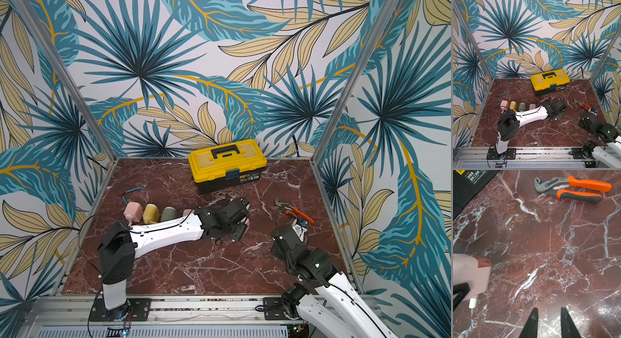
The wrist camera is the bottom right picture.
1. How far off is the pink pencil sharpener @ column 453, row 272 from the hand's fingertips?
15 cm
